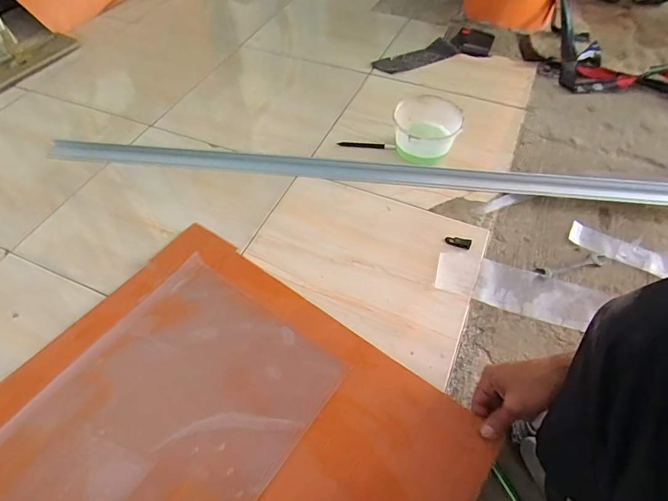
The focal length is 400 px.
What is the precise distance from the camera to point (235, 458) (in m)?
0.502

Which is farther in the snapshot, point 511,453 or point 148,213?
point 148,213

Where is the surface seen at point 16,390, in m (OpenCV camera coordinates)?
(-0.460, 0.202, 0.581)

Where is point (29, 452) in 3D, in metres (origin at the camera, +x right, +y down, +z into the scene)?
(-0.387, 0.257, 0.510)

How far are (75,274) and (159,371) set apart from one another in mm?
280

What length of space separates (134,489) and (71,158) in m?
0.700

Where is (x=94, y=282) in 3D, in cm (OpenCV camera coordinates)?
(-41.6, 5.6, 69.6)

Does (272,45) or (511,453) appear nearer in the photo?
(511,453)

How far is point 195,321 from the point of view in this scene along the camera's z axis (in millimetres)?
615

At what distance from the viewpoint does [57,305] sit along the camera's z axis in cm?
67.2

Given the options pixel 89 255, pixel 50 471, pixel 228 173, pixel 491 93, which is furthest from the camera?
pixel 491 93

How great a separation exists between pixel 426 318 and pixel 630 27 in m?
1.267

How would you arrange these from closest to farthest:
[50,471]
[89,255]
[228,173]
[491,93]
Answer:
[50,471]
[89,255]
[228,173]
[491,93]

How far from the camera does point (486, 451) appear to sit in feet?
1.612

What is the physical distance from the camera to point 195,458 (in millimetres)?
506

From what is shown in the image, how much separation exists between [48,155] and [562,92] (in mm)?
1245

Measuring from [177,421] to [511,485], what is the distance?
0.446 meters

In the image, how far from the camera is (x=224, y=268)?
26.82 inches

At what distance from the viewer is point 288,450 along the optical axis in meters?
0.507

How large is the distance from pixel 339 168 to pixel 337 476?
22.29 inches

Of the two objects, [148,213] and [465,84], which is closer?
[148,213]

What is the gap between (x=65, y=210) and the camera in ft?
2.608

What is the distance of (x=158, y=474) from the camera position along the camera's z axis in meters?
0.497
